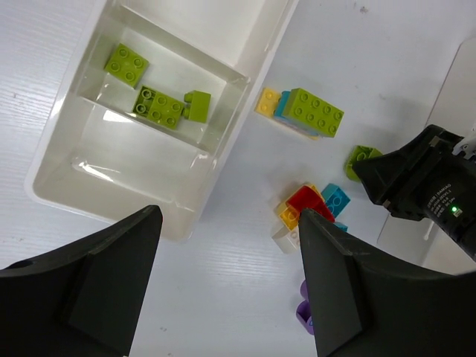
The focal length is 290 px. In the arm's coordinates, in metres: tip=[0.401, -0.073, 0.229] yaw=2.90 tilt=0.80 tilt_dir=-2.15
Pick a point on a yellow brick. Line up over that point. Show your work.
Yellow brick: pixel (266, 105)
Going straight down, the gripper lands at: (175, 171)
Gap right in the picture ≈ 0.111 m
Gap up in the picture ≈ 0.080 m
Picture right, in the arm's axes = (cos(yaw), sin(yaw)) = (cos(2.90), sin(2.90)) = (-0.971, 0.239)
Picture up, in the arm's axes = (-sin(yaw), cos(yaw)) = (-0.239, -0.971)
Move = gap right · picture right + gap up · picture up = 0.111 · (-0.971, 0.239) + 0.080 · (-0.239, -0.971) = (-0.127, -0.051) m
New position = tip + move = (0.401, -0.073) + (-0.127, -0.051) = (0.274, -0.124) m
Length of the move = √((-0.127)² + (-0.051)²) = 0.137 m
Lined up to begin with (within 0.02 m)? 0.137 ≥ 0.02, so no
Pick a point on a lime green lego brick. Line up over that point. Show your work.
Lime green lego brick: pixel (126, 65)
Going straight down, the gripper lands at: (175, 171)
Gap right in the picture ≈ -0.049 m
Gap up in the picture ≈ 0.111 m
Picture right, in the arm's axes = (cos(yaw), sin(yaw)) = (cos(2.90), sin(2.90)) = (-0.971, 0.239)
Picture up, in the arm's axes = (-sin(yaw), cos(yaw)) = (-0.239, -0.971)
Move = gap right · picture right + gap up · picture up = -0.049 · (-0.971, 0.239) + 0.111 · (-0.239, -0.971) = (0.021, -0.119) m
New position = tip + move = (0.401, -0.073) + (0.021, -0.119) = (0.422, -0.192) m
Length of the move = √(0.021² + (-0.119)²) = 0.121 m
Lined up to begin with (within 0.02 m)? 0.121 ≥ 0.02, so no
